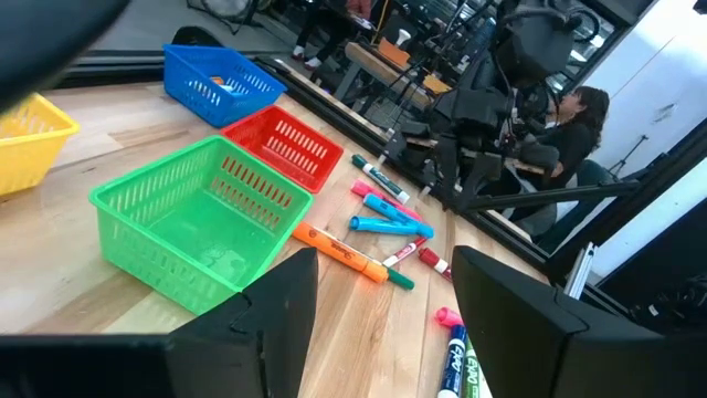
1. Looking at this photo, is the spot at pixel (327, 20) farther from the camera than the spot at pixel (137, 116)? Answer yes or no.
yes
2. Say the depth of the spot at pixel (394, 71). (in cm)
191.1 cm.
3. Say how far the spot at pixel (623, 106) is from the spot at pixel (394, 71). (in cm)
approx 288.1 cm
